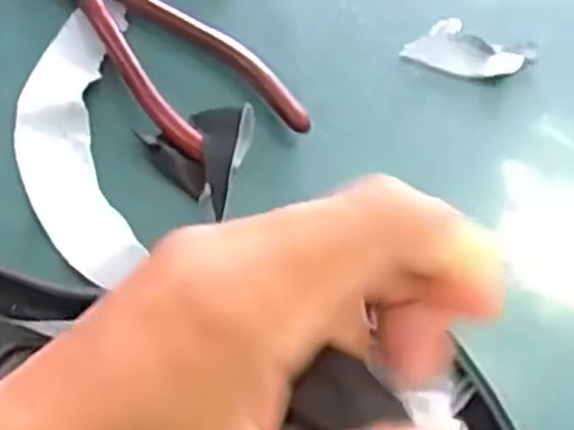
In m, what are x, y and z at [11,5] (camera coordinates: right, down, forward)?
(-0.127, -0.097, 0.357)

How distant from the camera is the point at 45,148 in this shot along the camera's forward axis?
13.10 inches

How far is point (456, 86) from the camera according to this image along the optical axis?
14.91 inches

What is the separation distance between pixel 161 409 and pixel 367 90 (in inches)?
9.39

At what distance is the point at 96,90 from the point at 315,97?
0.095 m

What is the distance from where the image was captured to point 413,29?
386mm

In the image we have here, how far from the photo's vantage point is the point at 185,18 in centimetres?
35.9

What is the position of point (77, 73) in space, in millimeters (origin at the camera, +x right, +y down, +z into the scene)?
(-92, -63, 347)

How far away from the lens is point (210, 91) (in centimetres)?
35.2

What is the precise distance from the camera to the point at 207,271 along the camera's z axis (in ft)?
0.561

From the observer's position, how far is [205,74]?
1.167 ft

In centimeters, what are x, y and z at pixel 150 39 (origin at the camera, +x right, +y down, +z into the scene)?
(-6.2, -7.9, 36.0)

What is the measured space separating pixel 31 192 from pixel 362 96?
0.149 meters

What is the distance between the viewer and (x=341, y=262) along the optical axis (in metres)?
0.173

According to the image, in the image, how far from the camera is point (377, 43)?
380mm
